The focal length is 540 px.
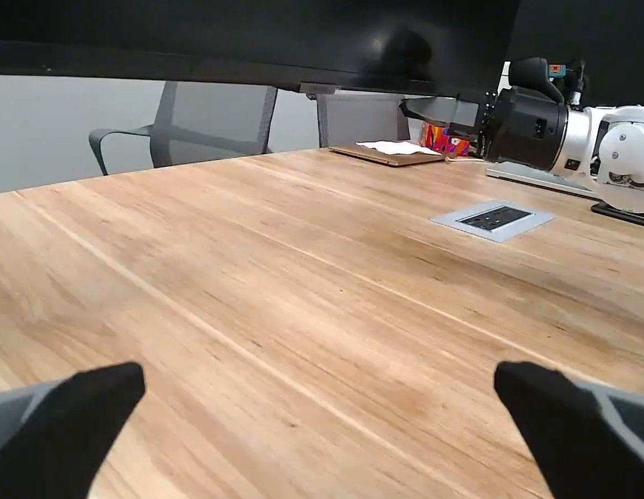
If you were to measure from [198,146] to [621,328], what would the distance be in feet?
4.977

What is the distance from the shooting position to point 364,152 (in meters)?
1.295

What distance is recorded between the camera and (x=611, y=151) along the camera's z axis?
516mm

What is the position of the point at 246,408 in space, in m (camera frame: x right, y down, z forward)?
(-0.052, 0.111, 0.369)

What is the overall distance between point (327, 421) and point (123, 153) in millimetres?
1813

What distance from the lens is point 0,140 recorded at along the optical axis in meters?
2.266

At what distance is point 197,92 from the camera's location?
178.2cm

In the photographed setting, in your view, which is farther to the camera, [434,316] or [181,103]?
[181,103]

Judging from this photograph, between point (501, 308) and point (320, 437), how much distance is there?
29.0 cm

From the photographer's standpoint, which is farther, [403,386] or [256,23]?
[403,386]

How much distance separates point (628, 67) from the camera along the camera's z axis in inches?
52.41

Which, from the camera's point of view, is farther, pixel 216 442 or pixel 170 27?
pixel 216 442

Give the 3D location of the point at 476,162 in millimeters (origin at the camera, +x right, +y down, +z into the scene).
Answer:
(409, -228, 1380)

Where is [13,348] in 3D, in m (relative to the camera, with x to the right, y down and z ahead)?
(-0.242, 0.079, 0.402)

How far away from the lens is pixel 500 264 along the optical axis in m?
0.684

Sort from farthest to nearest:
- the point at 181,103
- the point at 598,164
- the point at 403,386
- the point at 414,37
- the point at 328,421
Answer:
the point at 181,103 > the point at 598,164 > the point at 414,37 > the point at 403,386 > the point at 328,421

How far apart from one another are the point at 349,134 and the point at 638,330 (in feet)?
3.679

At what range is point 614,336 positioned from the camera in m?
0.518

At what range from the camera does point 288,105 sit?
7.362ft

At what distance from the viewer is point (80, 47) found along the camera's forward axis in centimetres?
23.6

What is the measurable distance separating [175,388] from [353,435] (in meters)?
0.132

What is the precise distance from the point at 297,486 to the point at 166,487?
75 mm

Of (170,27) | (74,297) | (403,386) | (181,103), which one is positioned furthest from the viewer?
(181,103)
